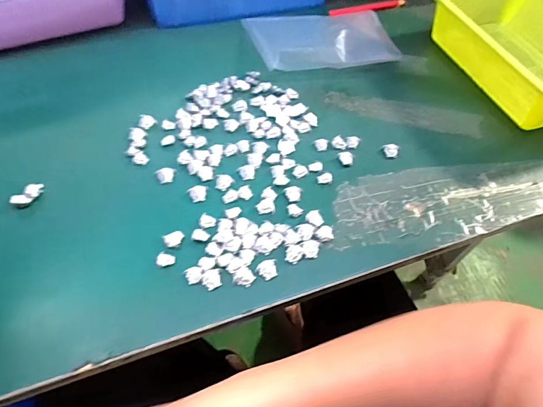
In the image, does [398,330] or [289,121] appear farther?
[289,121]

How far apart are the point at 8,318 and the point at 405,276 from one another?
1053 mm

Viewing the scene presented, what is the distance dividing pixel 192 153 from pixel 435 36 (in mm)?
396

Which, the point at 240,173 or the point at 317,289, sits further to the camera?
the point at 240,173

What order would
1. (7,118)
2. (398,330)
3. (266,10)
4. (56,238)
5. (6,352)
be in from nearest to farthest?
(398,330) < (6,352) < (56,238) < (7,118) < (266,10)

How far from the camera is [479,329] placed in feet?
0.796

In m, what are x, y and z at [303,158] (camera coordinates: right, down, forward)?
(0.036, -0.049, 0.418)

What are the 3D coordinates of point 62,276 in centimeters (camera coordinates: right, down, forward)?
(-18.6, 6.5, 33.9)

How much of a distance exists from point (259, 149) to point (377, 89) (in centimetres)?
19.2

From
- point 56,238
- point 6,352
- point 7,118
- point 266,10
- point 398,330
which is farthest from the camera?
point 266,10

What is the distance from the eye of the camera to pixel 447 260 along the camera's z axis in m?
1.010

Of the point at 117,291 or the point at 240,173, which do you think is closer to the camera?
the point at 117,291

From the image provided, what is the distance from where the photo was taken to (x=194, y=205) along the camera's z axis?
1.239ft

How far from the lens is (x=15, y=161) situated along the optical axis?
0.403 meters

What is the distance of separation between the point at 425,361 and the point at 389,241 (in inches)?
5.64

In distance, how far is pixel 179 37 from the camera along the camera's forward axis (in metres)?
0.548

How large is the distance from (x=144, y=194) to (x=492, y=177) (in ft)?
1.252

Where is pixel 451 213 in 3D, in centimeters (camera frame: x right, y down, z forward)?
(18.8, 1.0, 39.1)

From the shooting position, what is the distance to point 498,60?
44.6cm

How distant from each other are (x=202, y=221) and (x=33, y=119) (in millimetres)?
253

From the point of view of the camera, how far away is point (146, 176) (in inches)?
15.59

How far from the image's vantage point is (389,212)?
38.7cm

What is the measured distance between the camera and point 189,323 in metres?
0.315
